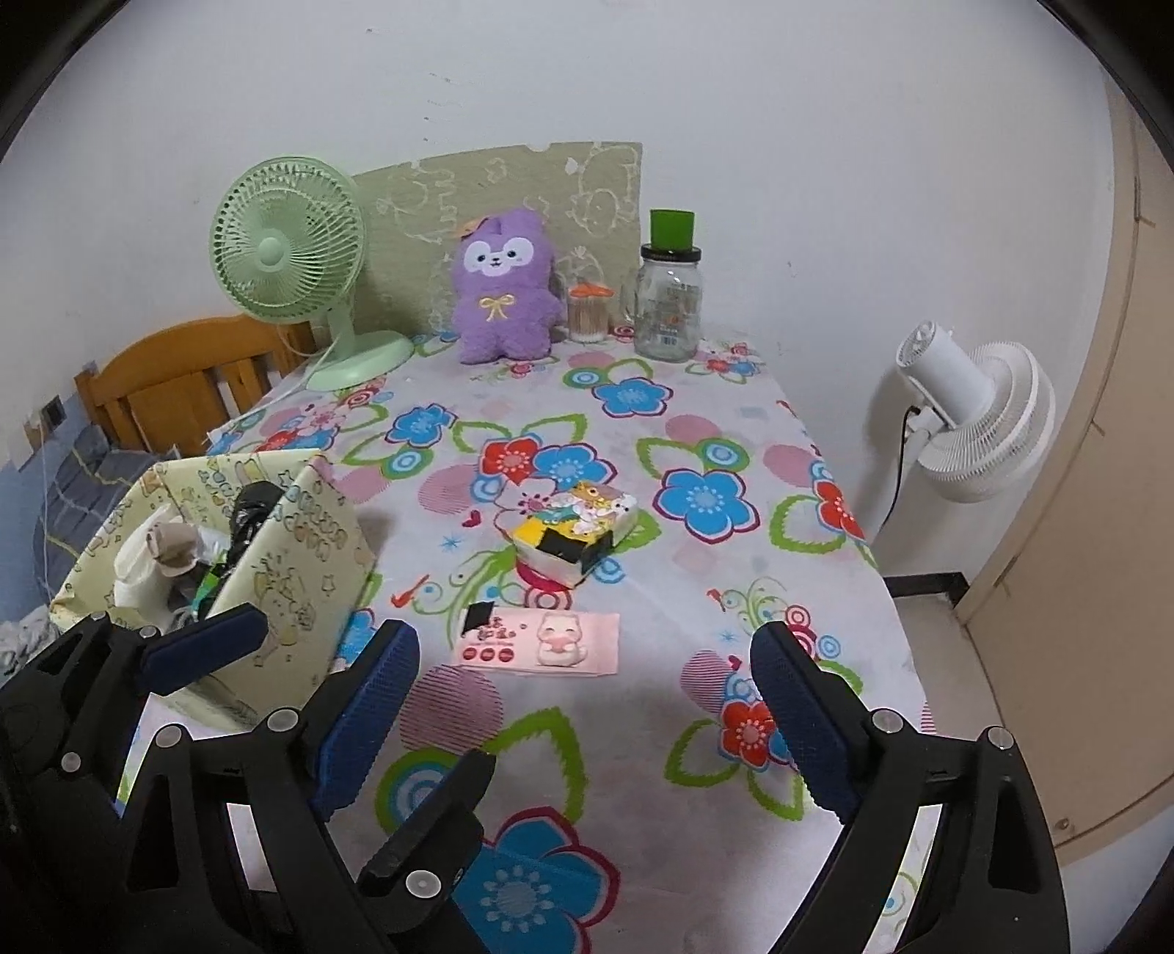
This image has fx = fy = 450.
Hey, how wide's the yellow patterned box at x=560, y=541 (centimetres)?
about 5.2 centimetres

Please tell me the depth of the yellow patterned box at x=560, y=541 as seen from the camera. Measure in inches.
about 10.9 inches

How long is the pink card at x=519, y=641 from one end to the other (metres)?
about 0.090 metres

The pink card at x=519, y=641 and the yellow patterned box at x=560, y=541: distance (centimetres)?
about 6.7 centimetres

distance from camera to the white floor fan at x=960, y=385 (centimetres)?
about 46.5 centimetres

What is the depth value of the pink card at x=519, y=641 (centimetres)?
about 24.1 centimetres

